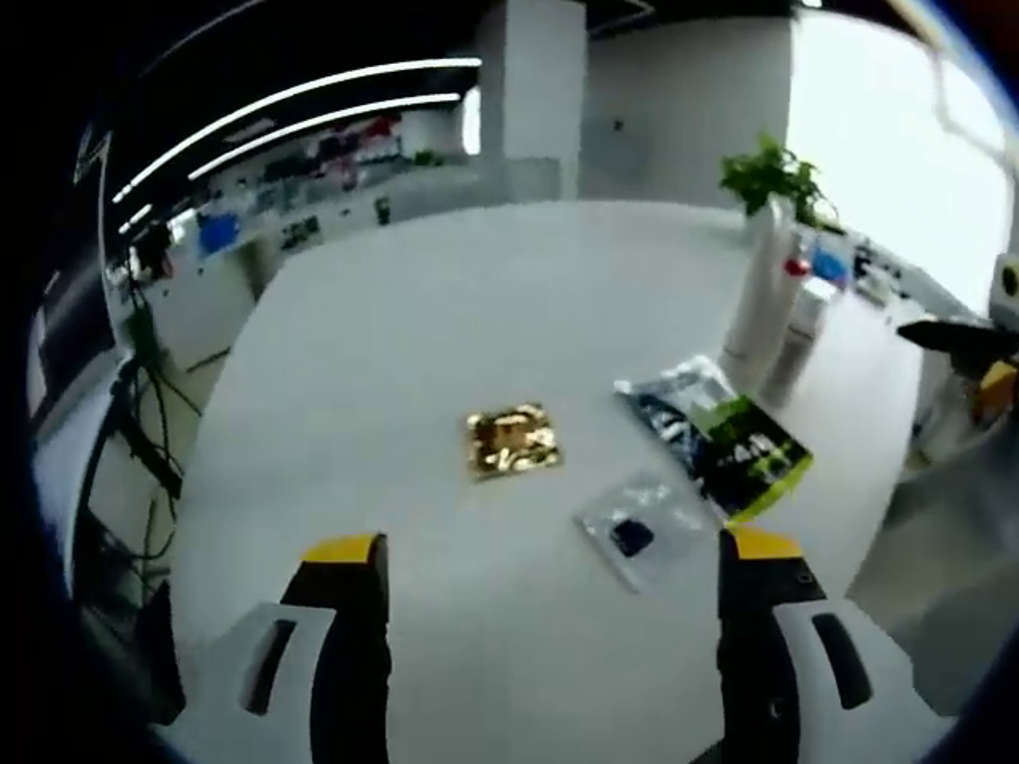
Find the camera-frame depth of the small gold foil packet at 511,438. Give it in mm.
250 millimetres.

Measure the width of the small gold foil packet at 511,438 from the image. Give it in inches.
2.5 inches.

